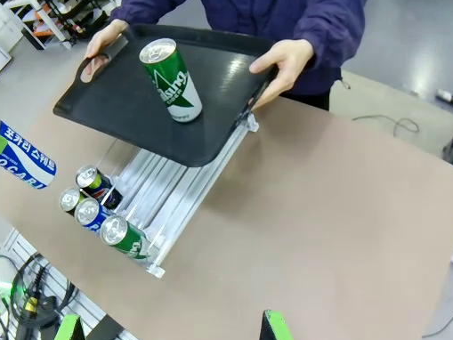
Which is nearer the left edge of the frame, the blue can at x=14, y=152 or the green can at x=119, y=232?
[1] the blue can
[2] the green can
1
Tap the green can at x=119, y=232 on its side farthest from the blue can at x=14, y=152. Does it scoot right or left as the camera sees it?
[1] left
[2] right
1
Pick true or false: the green can at x=119, y=232 would be the longer one if set beside the tray at x=119, y=103.
[1] true
[2] false
2
